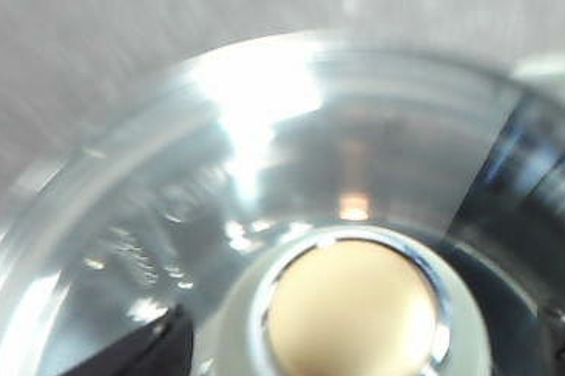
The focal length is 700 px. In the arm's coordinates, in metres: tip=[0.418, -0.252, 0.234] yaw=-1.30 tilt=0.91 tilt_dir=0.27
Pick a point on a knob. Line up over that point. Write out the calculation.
Knob: at (349, 375)
Where the gripper would land: (365, 368)
Gap right in the image: about -0.003 m
Gap up in the image: about -0.001 m
Image right, in the arm's axes = (cos(yaw), sin(yaw)) = (cos(-1.30), sin(-1.30)) = (0.267, -0.964)
Image up, in the arm's axes = (-sin(yaw), cos(yaw)) = (0.964, 0.267)
Move = gap right * image right + gap up * image up = -0.003 * (0.267, -0.964) + (-0.001) * (0.964, 0.267) = (-0.002, 0.003) m
New position = tip + move = (0.418, -0.252) + (-0.002, 0.003) = (0.416, -0.249) m
Length of the move = sqrt((-0.002)^2 + 0.003^2) = 0.004 m
Lined up to begin with (within 0.02 m)? 0.004 < 0.02, so yes
